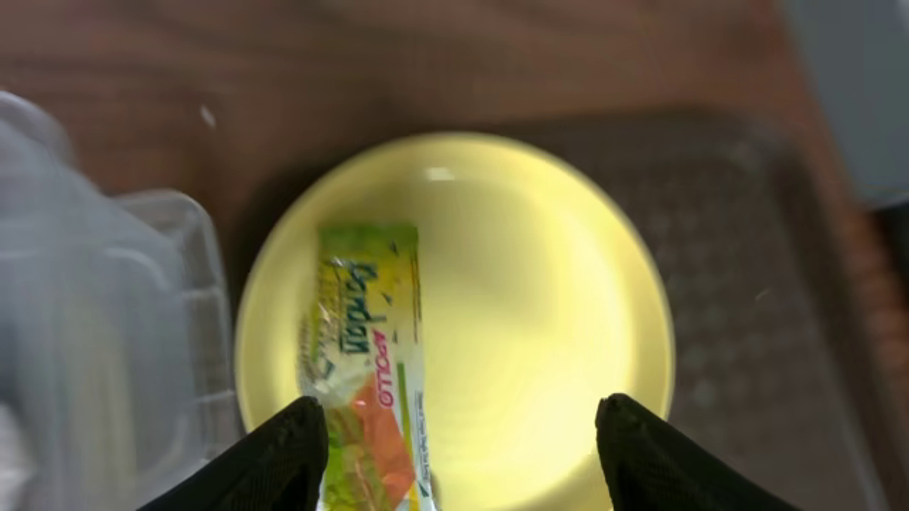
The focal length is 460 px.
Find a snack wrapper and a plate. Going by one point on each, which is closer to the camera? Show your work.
Snack wrapper: at (361, 354), depth ≈ 19.9 cm
Plate: at (547, 328), depth ≈ 22.1 cm
Compare the depths: 19.9 < 22.1
Closer: snack wrapper
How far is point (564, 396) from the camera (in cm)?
21.5
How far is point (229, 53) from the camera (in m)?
0.235
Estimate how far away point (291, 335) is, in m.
0.195
